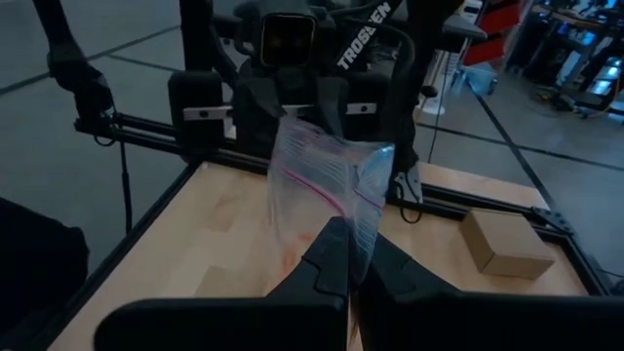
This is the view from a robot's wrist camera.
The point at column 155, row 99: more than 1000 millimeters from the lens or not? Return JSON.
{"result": true}
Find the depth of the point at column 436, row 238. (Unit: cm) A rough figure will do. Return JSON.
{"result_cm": 57}
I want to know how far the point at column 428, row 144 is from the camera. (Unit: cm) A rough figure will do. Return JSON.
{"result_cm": 254}
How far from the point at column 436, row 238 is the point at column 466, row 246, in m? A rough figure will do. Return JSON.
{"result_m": 0.06}
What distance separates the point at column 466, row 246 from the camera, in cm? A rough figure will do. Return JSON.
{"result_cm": 57}
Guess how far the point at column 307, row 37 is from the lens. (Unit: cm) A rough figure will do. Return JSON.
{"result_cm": 26}
